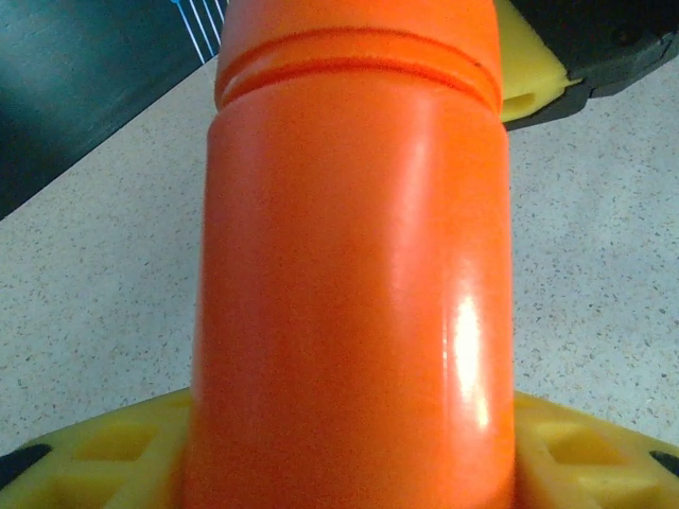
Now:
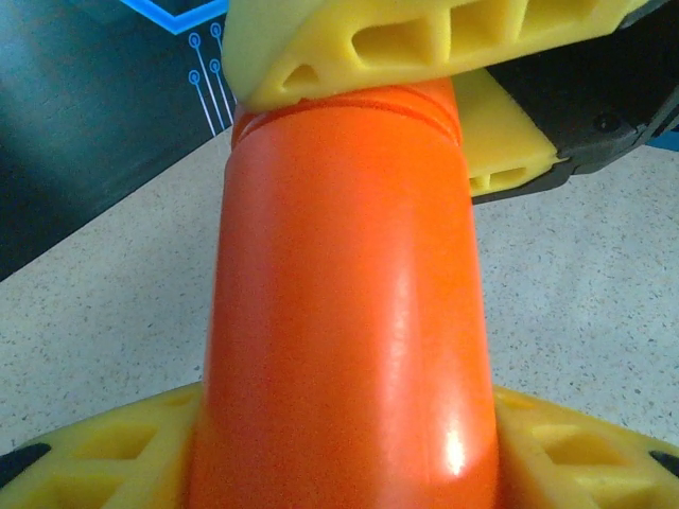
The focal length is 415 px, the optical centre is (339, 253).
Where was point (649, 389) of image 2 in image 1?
[675, 308]
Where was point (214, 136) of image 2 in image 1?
[203, 63]
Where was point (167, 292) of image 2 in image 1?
[162, 229]
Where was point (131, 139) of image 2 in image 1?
[111, 68]
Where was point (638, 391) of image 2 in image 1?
[663, 311]
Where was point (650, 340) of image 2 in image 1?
[677, 258]
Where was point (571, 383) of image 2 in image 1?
[590, 305]
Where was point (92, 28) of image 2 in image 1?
out of view
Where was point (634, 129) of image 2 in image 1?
moved
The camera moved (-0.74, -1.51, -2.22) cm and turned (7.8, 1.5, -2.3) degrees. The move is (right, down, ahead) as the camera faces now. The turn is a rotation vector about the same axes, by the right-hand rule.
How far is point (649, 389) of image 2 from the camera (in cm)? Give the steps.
In image 1: (675, 308)
Lens distortion: small
Corrected for the turn = (675, 308) rotated by (-7.8, -1.5, 2.3) degrees = (663, 379)
Shift in x = 663 − 649 = 14 px
Pixels from centre = 663 − 339 = 324 px
Depth = (focal length × move right − pixels from centre × move ahead) ÷ shift = (415 × (-0.74) − 324 × (-2.22)) ÷ 14 = (-307.1 − (-719.28)) ÷ 14 = 412.18 ÷ 14 = 29.4 cm
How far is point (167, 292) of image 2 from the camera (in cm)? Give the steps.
In image 1: (162, 229)
Lens distortion: small
Corrected for the turn = (162, 229) rotated by (-7.8, -1.5, 2.3) degrees = (149, 278)
Shift in x = 149 − 167 = -18 px
Pixels from centre = 149 − 339 = -190 px
Depth = (focal length × move right − pixels from centre × move ahead) ÷ shift = (415 × (-0.74) − (-190) × (-2.22)) ÷ (-18) = (-307.1 − 421.8) ÷ (-18) = -728.9 ÷ (-18) = 40.5 cm
